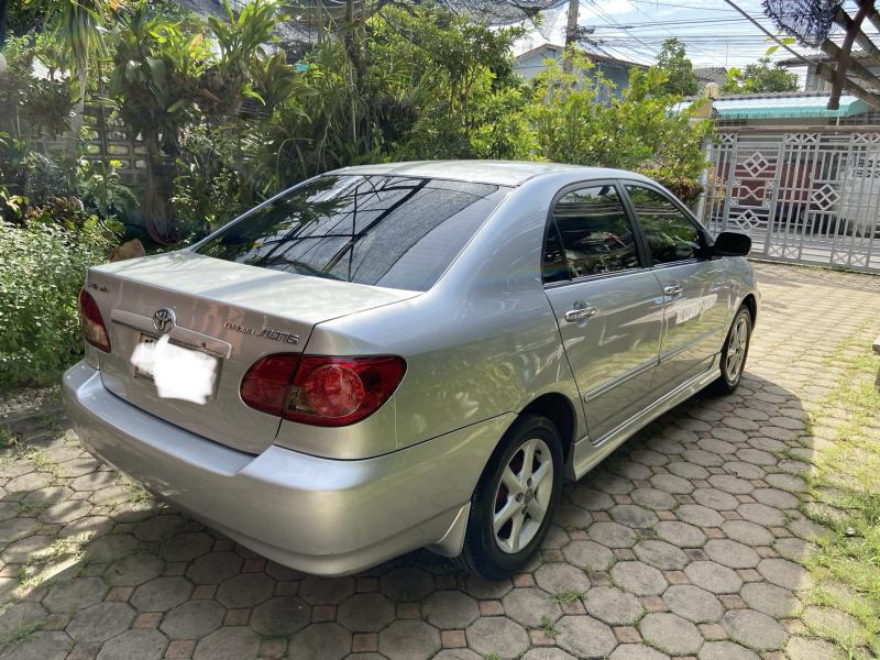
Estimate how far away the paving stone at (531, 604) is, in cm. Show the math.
Endpoints: (507, 592), (555, 621)
Real span ~ 20.1 cm
Span in pixels = sqrt((555 - 507)**2 + (621 - 592)**2) = 56 px
Focal length ~ 650 px
Depth = focal length * real span / span in pixels = 650 * 20.1 / 56 = 233.3 cm
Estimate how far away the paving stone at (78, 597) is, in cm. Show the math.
Endpoints: (43, 603), (106, 586)
Real span ~ 23.8 cm
Span in pixels = sqrt((106 - 43)**2 + (603 - 586)**2) = 65 px
Depth = focal length * real span / span in pixels = 650 * 23.8 / 65 = 238.0 cm
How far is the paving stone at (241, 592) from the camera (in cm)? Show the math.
Endpoints: (218, 590), (272, 590)
Real span ~ 20.3 cm
Span in pixels = 272 - 218 = 54 px
Depth = focal length * real span / span in pixels = 650 * 20.3 / 54 = 244.4 cm
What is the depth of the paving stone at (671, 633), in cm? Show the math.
Endpoints: (641, 620), (700, 646)
Real span ~ 22.4 cm
Span in pixels = sqrt((700 - 641)**2 + (646 - 620)**2) = 64 px
Depth = focal length * real span / span in pixels = 650 * 22.4 / 64 = 227.5 cm
